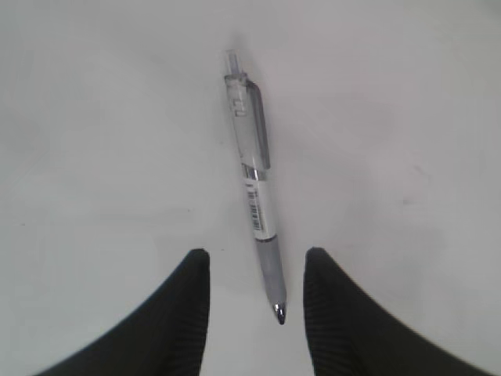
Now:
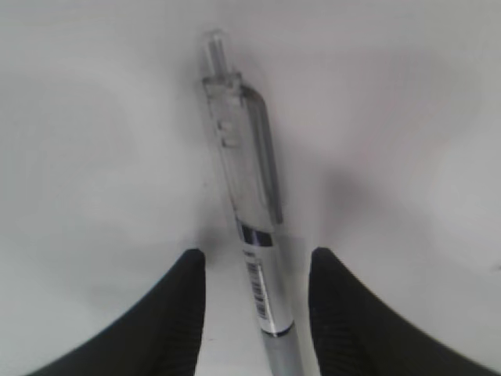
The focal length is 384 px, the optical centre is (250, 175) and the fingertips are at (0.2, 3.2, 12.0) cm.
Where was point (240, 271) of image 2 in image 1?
[242, 200]
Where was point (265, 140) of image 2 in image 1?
[261, 113]
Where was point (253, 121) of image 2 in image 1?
[253, 101]
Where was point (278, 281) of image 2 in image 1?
[268, 204]
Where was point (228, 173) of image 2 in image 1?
[237, 133]
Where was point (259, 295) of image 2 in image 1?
[255, 213]
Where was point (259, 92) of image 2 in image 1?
[257, 85]
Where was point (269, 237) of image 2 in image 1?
[262, 175]
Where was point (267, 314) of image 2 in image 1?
[259, 226]
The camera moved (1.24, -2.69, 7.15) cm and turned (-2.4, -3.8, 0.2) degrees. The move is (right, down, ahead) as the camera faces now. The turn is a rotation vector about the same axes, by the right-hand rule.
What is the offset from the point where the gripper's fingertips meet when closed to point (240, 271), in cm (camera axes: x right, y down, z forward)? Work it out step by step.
Match in image 1: (242, 200)
Lens distortion: small
Without the rotation = (242, 200) rotated by (2.4, 3.8, -0.2) degrees = (268, 184)
Shift in y = 184 − 271 = -87 px
Pixels from centre = 184 − 175 = 9 px
Depth = (focal length × move down − pixels from centre × move ahead) ÷ shift = (384 × (-2.69) − 9 × 7.15) ÷ (-87) = (-1032.96 − 64.35) ÷ (-87) = -1097.31 ÷ (-87) = 12.6 cm
Right of the camera = (x − centre x) × depth ÷ focal length = (240 − 250) × 12.6 ÷ 384 = -0.3 cm
Down from the camera = (y − centre y) × depth ÷ focal length = (271 − 175) × 12.6 ÷ 384 = 3.1 cm
From the fingertips = (right, down, depth) − fingertips = (-0.3, 3.1, 12.6) − (0.2, 3.2, 12.0) = (-0.5, -0.1, 0.6) cm
Between the fingers? yes
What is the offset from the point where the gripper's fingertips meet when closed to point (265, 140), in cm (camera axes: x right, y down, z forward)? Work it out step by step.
Match in image 1: (261, 113)
Lens distortion: small
Without the rotation = (261, 113) rotated by (2.4, 3.8, -0.2) degrees = (287, 96)
Shift in y = 96 − 140 = -44 px
Pixels from centre = 96 − 175 = -79 px
Depth = (focal length × move down − pixels from centre × move ahead) ÷ shift = (384 × (-2.69) − (-79) × 7.15) ÷ (-44) = (-1032.96 − (-564.85)) ÷ (-44) = -468.11 ÷ (-44) = 10.6 cm
Right of the camera = (x − centre x) × depth ÷ focal length = (265 − 250) × 10.6 ÷ 384 = 0.4 cm
Down from the camera = (y − centre y) × depth ÷ focal length = (140 − 175) × 10.6 ÷ 384 = -1.0 cm
From the fingertips = (right, down, depth) − fingertips = (0.4, -1.0, 10.6) − (0.2, 3.2, 12.0) = (0.2, -4.2, -1.4) cm
Between the fingers? no
